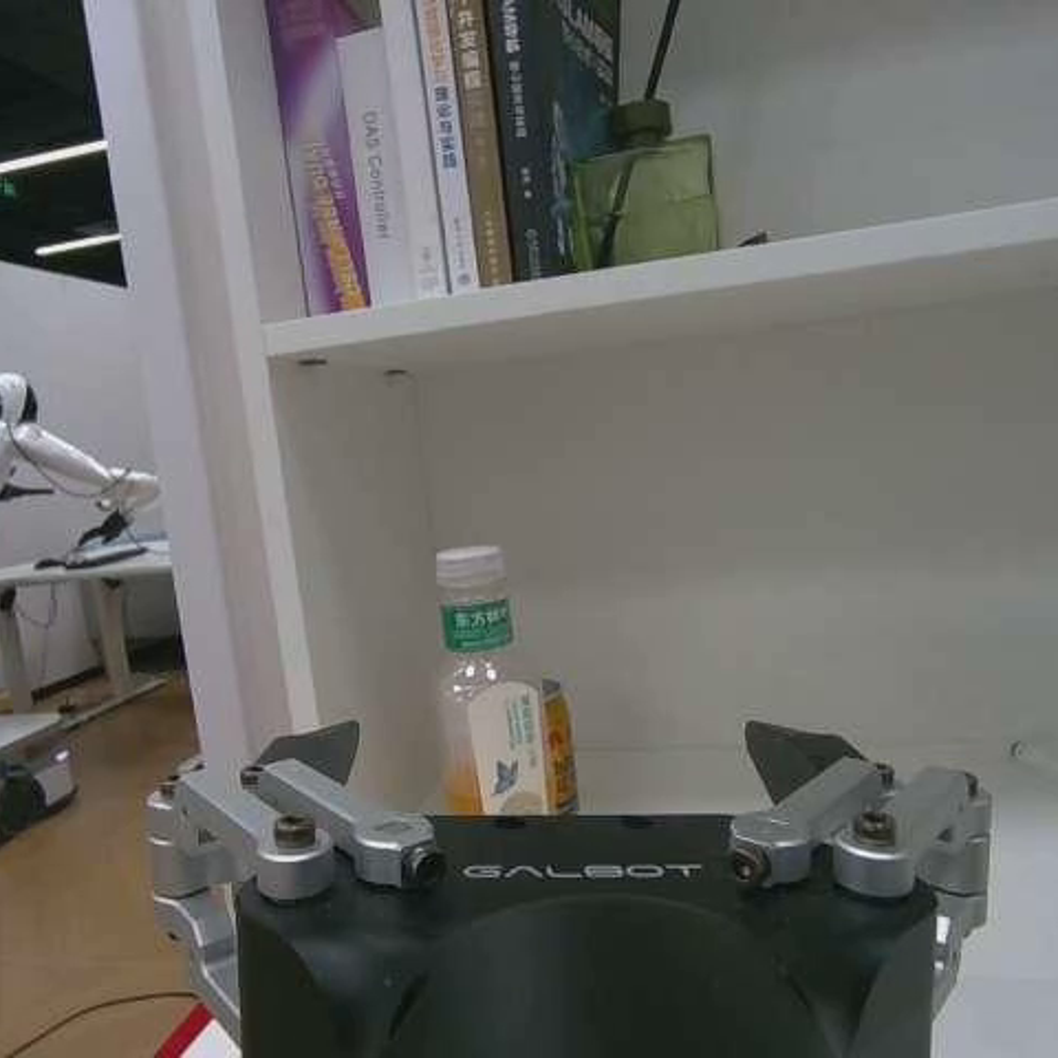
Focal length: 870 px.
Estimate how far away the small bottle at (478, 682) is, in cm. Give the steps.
Physical span ≈ 5.3 cm
Edge pixels: (436, 686), (526, 678)
Span in the image = √((526 - 436)² + (686 - 678)²) = 90 px
Depth = focal length · physical span / span in the image = 870 · 5.3 / 90 = 51.2 cm
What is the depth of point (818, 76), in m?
0.617
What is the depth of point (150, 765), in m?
3.046
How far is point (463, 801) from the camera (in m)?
0.505
